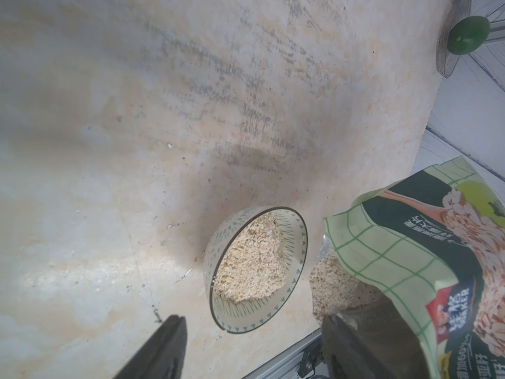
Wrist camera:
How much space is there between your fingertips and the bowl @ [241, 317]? 123mm
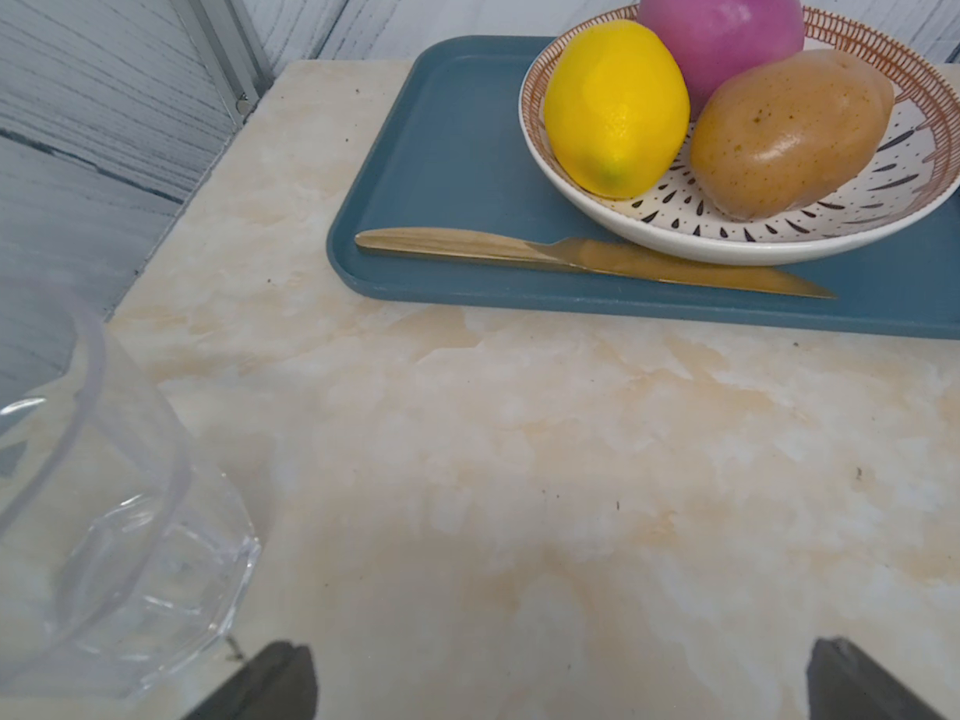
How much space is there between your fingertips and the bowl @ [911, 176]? 238mm
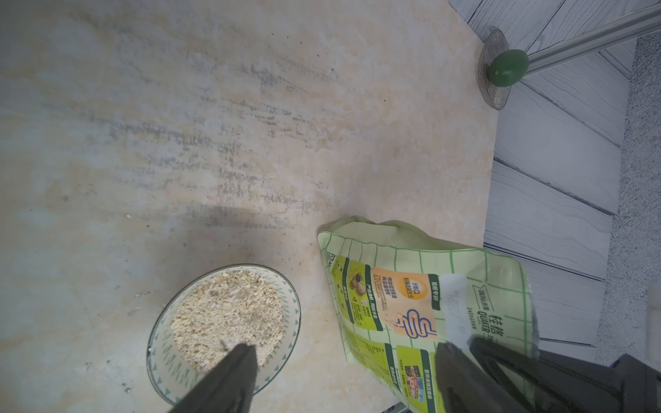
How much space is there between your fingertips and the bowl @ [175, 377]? 167mm
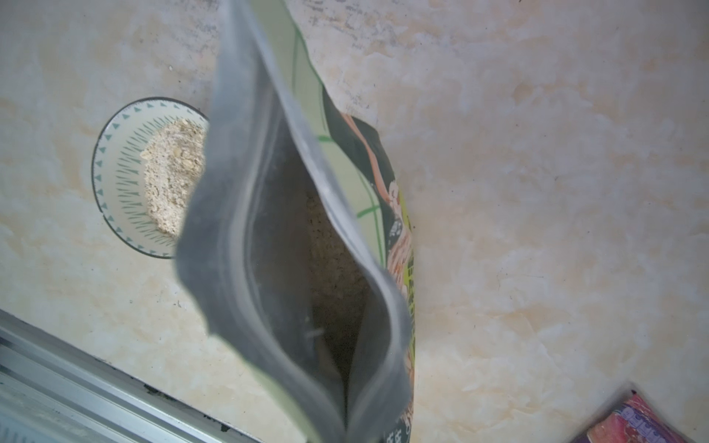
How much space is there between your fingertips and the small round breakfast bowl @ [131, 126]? 240mm
